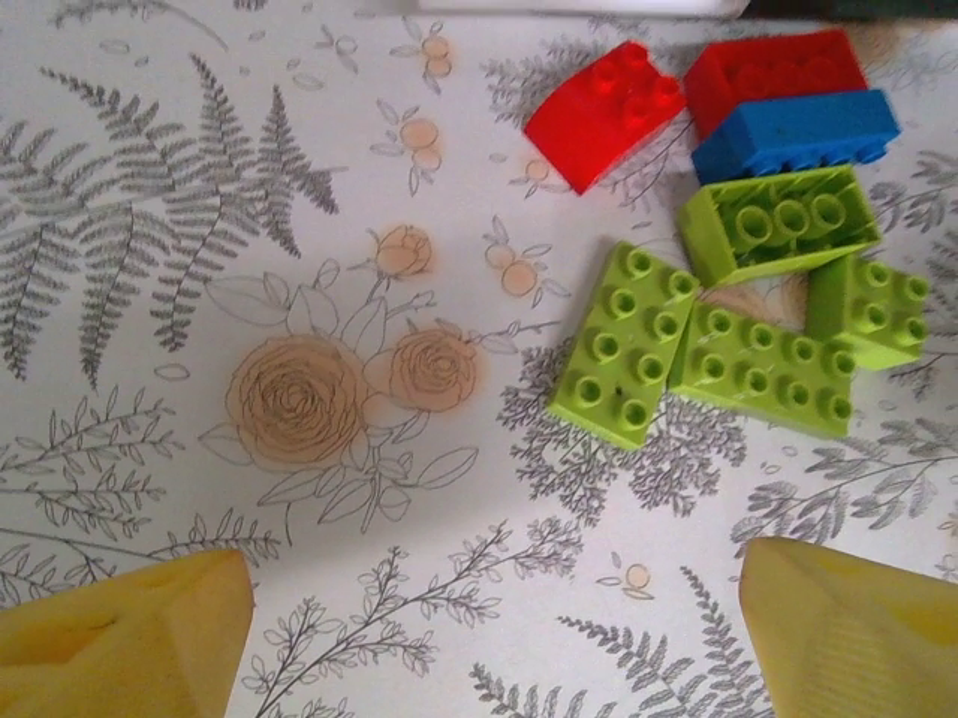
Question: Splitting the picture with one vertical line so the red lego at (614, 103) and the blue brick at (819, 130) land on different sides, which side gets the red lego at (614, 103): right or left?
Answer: Left.

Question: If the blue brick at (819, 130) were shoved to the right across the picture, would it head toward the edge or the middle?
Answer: The edge.

